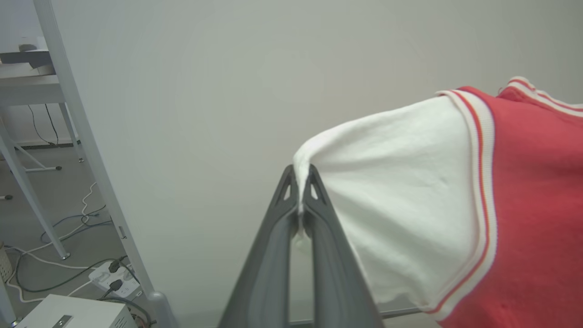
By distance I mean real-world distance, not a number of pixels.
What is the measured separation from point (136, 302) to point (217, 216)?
636mm

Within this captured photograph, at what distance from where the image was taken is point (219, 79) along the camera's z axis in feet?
1.134

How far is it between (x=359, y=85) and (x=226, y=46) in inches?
8.48

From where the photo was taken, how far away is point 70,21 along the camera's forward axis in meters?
0.302

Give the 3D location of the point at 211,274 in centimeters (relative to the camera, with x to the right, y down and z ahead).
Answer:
(-18.0, 26.9, 50.0)

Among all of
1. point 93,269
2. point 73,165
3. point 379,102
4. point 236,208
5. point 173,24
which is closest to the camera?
point 173,24

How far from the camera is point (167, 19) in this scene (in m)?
0.312

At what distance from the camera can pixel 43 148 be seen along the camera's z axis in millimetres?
2082

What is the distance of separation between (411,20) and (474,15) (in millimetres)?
104

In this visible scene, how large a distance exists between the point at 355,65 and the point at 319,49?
0.062m

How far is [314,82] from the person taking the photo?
35.5 centimetres

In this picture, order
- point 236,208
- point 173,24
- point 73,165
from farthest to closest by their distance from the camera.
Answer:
point 73,165, point 236,208, point 173,24

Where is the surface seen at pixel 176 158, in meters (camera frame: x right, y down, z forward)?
(-0.203, 0.004, 0.392)

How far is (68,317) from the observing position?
0.530 metres

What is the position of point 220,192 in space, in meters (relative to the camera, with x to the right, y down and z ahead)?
(-0.133, 0.067, 0.420)

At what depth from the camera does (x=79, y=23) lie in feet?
0.997

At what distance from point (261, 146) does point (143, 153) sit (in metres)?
0.208

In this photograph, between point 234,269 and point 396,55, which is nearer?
point 396,55

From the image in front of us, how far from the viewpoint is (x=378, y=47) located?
1.119 ft

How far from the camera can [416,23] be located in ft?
1.087

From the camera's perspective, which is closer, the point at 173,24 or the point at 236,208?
the point at 173,24

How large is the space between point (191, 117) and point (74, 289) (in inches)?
37.44

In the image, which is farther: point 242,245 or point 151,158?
point 242,245
